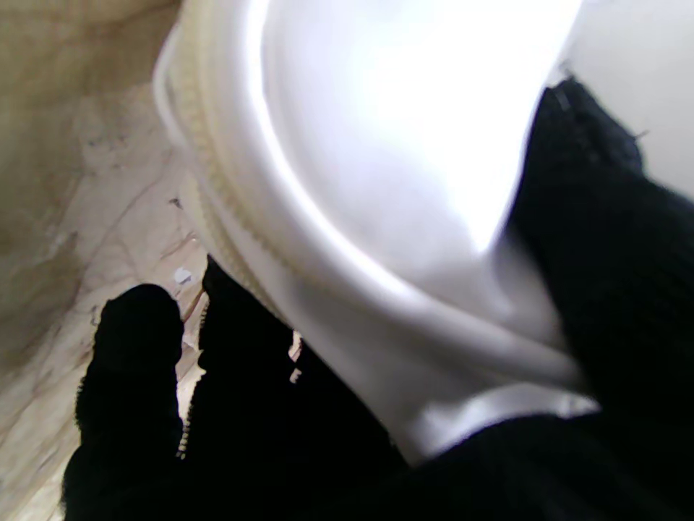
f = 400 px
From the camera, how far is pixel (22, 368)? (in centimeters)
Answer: 8.6
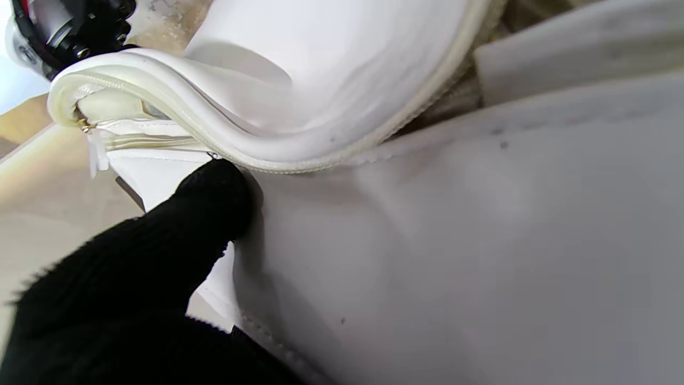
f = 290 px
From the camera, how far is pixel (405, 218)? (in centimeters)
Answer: 7.4
